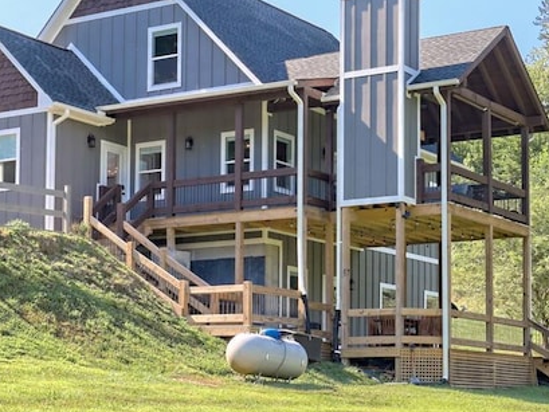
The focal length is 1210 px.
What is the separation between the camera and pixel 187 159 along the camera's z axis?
27388 mm

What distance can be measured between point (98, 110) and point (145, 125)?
149 cm

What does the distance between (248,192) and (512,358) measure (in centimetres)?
650

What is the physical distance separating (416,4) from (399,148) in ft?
10.2

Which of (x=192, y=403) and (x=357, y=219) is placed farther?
(x=357, y=219)

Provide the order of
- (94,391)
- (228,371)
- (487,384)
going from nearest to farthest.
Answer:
(94,391) < (228,371) < (487,384)

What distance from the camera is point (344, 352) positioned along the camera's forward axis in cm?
2307

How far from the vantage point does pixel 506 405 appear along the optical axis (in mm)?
19065

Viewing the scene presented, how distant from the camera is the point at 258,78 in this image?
1005 inches

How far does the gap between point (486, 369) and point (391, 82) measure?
19.5ft

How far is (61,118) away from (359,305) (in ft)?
28.7

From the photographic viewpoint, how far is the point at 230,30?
27257 mm

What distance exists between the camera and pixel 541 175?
48.2 metres

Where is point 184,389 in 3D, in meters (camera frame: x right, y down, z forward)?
(-1.19, 2.44, 16.02)

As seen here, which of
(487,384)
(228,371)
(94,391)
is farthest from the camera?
(487,384)

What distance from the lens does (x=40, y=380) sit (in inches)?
599

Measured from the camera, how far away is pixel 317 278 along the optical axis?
93.8 feet

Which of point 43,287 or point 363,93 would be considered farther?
point 363,93

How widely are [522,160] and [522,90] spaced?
1.64 metres

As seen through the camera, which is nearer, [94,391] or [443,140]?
[94,391]

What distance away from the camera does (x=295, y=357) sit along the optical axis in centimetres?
1881

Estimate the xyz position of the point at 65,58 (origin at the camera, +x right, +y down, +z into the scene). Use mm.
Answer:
(-4927, -3474, 28327)

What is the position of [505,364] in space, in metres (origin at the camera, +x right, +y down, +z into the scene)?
(4.66, 3.20, 24.49)
